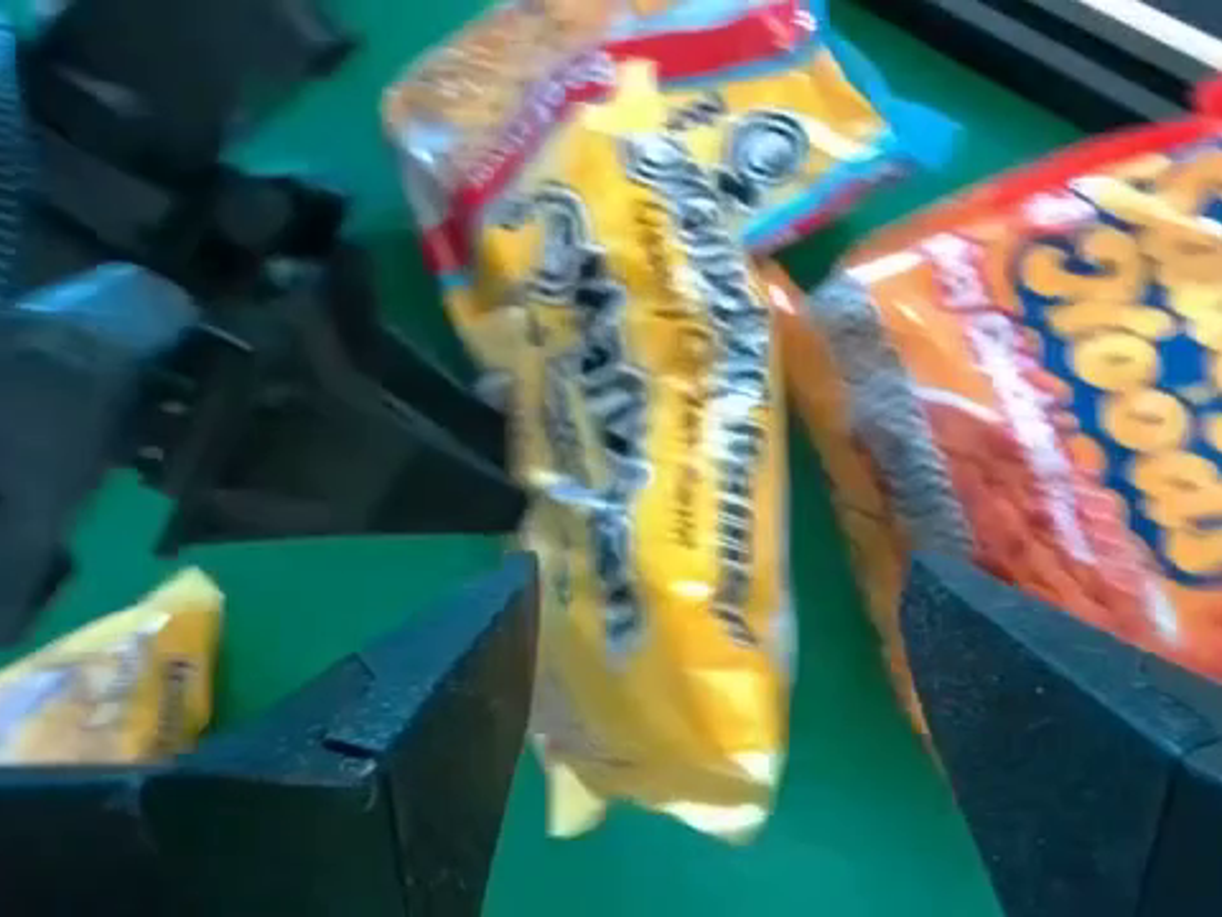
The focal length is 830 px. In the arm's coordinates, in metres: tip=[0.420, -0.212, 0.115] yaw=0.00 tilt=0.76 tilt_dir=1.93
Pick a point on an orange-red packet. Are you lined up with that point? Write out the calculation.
Orange-red packet: at (1126, 459)
Spot straight below the gripper: (840, 666)
Offset right in the picture ≈ 0.061 m
Offset up in the picture ≈ 0.033 m
Picture right, in the arm's axes = (cos(yaw), sin(yaw)) = (cos(0.00), sin(0.00)) = (1.000, 0.000)
Picture up, in the arm's axes = (-sin(yaw), cos(yaw)) = (0.000, 1.000)
Move = offset right · picture right + offset up · picture up = 0.061 · (1.000, 0.000) + 0.033 · (0.000, 1.000) = (0.061, 0.033) m
Target = tip + move = (0.420, -0.212) + (0.061, 0.033) = (0.481, -0.179) m
Distance to move = √(0.061² + 0.033²) = 0.069 m
Lined up (within 0.02 m)? 0.069 ≥ 0.02, so no
